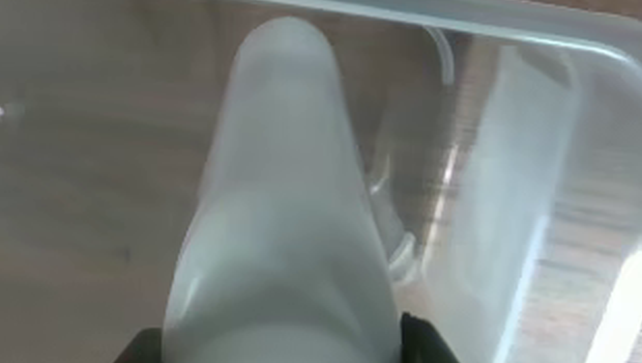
In this photo, of the spot at pixel <143, 281> and the spot at pixel <253, 21>, the more distant one is the spot at pixel <143, 281>.
The depth at the spot at pixel <342, 38> is 21.4 centimetres.
In the real scene, the spot at pixel <342, 38> and the spot at pixel <96, 349> are separated by 15.2 centimetres, point to point.
